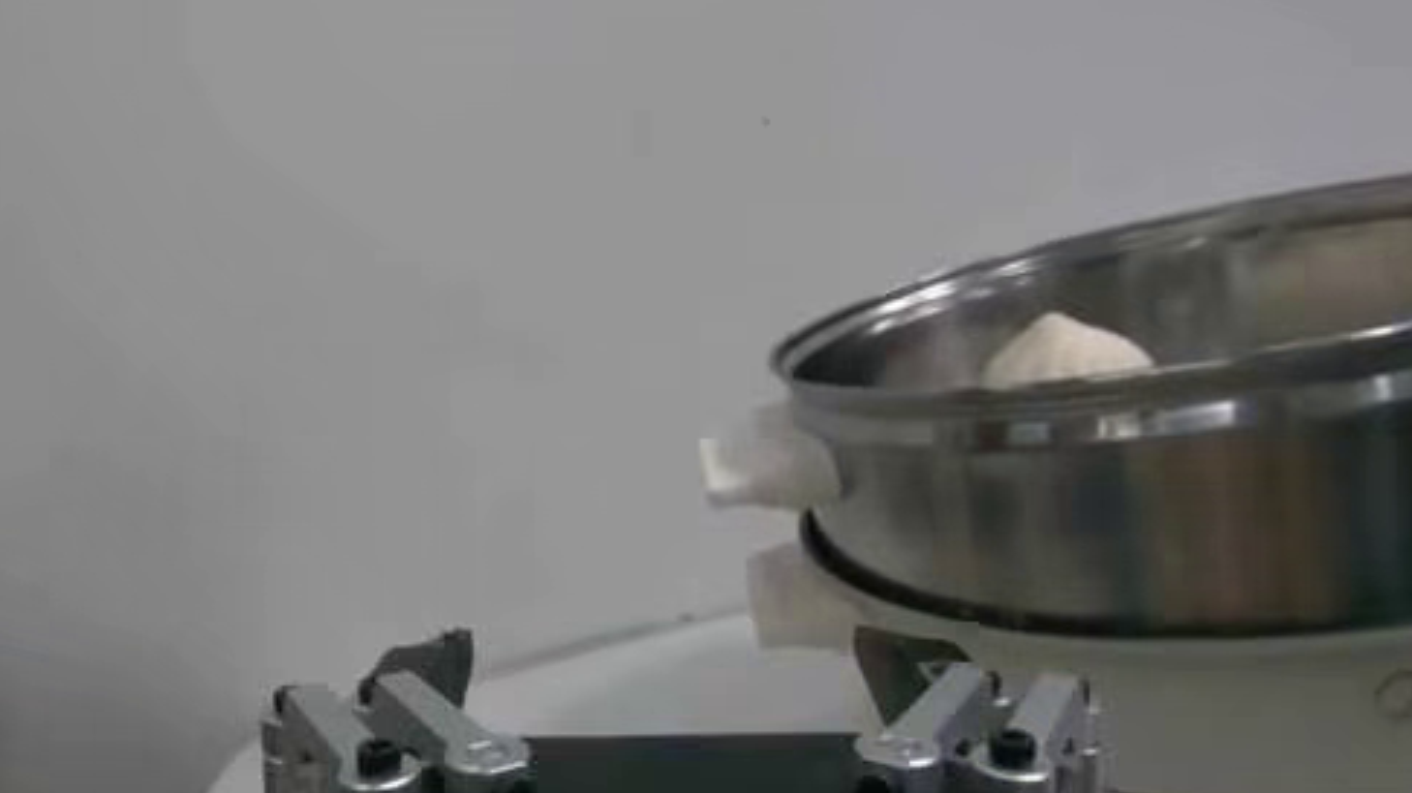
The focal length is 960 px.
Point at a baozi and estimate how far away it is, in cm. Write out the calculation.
Position in the image: (1070, 347)
Edges: (994, 354), (1126, 337)
Span in pixels = √((1126 - 994)² + (354 - 337)²) = 133 px
True span ≈ 5.4 cm
Depth = focal length · true span / span in pixels = 960 · 5.4 / 133 = 39.0 cm
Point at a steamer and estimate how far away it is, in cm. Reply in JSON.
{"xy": [1189, 501], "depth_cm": 23.8}
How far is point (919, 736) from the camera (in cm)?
16.2
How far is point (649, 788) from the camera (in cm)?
16.4
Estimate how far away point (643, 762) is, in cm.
17.3
